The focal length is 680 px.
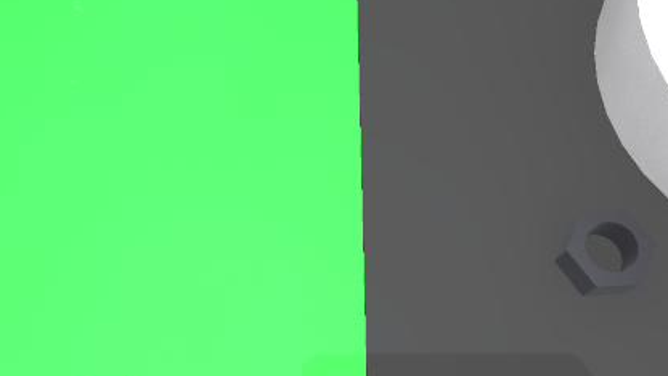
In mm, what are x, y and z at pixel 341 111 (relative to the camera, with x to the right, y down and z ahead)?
(2, -18, 162)

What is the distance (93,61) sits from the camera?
0.549 ft

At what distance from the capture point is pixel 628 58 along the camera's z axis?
147 millimetres

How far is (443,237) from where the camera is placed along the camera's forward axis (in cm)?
14.9

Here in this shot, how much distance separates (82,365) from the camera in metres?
0.14

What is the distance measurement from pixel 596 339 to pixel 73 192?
0.388 ft

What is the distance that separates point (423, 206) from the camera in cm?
15.1

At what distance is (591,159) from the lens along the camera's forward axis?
155mm

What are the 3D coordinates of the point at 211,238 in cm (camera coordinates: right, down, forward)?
(-2.7, 1.1, 15.1)

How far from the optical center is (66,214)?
6.02 inches

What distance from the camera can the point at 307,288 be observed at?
14.6 centimetres

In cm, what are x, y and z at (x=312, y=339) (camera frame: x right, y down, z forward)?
(-0.5, 3.2, 14.2)

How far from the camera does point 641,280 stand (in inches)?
5.36
